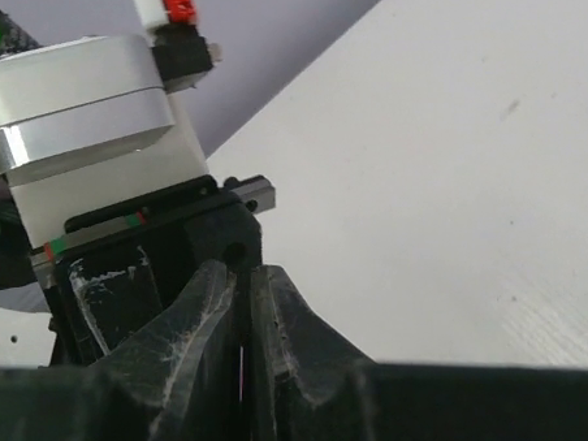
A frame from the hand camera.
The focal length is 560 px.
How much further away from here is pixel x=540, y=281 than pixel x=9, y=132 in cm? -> 34.5
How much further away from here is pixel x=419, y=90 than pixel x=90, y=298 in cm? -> 46.8
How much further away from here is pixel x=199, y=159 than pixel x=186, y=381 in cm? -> 10.8
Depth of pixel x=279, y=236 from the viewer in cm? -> 62.8
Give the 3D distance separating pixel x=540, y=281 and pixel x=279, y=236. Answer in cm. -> 27.2
